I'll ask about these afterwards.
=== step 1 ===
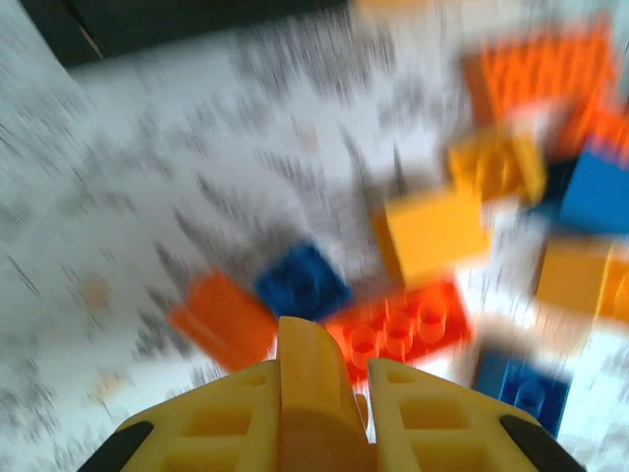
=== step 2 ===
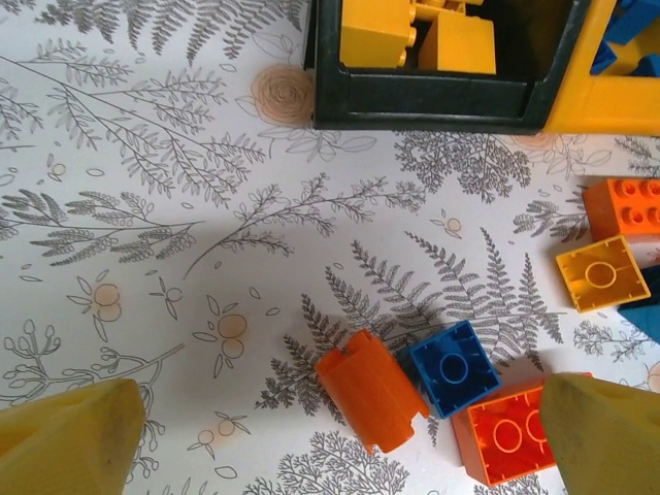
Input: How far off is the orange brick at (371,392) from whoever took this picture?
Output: ~6.3 inches
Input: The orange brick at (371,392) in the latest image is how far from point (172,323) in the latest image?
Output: ~3.7 inches
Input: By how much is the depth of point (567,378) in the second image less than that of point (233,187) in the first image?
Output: 3.9 inches
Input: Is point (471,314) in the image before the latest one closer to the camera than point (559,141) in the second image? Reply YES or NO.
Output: YES
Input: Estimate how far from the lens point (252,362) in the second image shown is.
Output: ~7.2 inches
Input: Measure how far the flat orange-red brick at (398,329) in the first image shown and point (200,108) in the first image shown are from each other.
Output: ~5.5 inches
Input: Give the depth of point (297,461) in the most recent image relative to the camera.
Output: ~6.8 inches
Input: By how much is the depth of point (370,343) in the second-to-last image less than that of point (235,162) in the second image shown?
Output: 1.6 inches
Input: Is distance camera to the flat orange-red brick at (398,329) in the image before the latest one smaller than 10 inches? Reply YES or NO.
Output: YES
